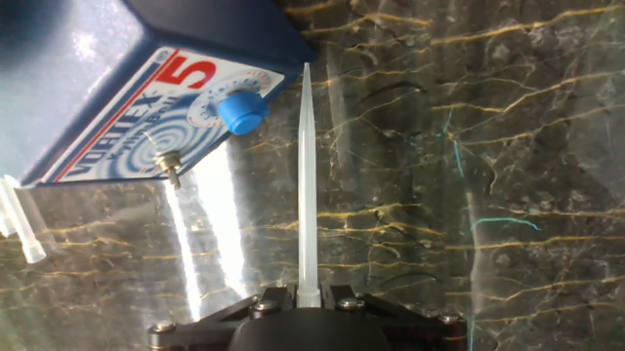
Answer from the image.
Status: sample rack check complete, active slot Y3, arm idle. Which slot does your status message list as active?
The active slot is Y3.
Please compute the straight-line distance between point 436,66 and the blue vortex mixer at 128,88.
18.1 cm.
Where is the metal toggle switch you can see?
on the mixer's front panel
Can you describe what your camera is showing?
A blue lab device with a blue knob and a metal switch sits on a dark, marble-patterned surface with golden veins, while a translucent pointed tip extends from a black gripper.
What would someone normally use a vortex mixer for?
It is used to mix liquids in tubes or small vials by shaking them rapidly.
